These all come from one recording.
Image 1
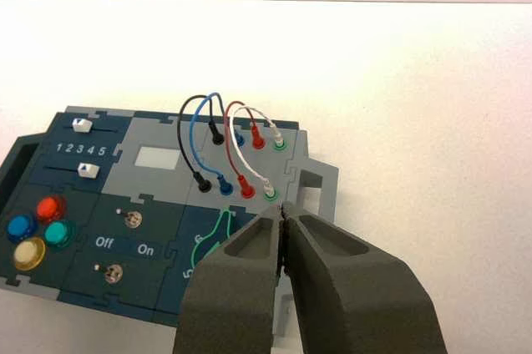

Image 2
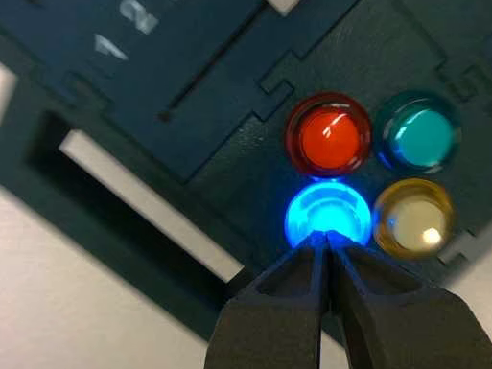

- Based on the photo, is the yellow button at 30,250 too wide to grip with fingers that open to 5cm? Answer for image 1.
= nope
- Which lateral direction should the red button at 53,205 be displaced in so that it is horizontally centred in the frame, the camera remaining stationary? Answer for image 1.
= right
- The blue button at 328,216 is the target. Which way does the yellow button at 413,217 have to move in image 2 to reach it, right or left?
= left
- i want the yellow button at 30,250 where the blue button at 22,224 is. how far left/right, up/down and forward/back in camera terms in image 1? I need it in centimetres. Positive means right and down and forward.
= [-1.7, -2.3, +1.5]
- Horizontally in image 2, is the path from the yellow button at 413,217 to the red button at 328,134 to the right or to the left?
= left
